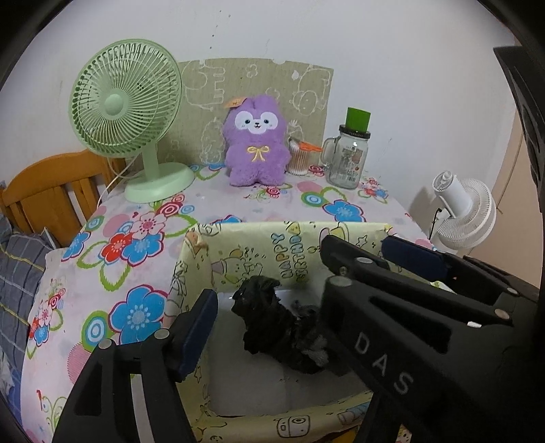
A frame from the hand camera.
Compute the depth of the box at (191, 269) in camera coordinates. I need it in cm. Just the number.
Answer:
14.7
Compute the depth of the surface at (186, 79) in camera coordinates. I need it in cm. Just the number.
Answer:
36.1
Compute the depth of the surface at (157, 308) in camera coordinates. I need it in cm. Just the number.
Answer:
20.4
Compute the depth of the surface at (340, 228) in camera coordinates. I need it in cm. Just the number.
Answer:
18.5
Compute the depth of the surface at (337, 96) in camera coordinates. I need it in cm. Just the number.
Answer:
43.6
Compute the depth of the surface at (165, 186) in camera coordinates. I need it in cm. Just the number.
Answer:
37.7
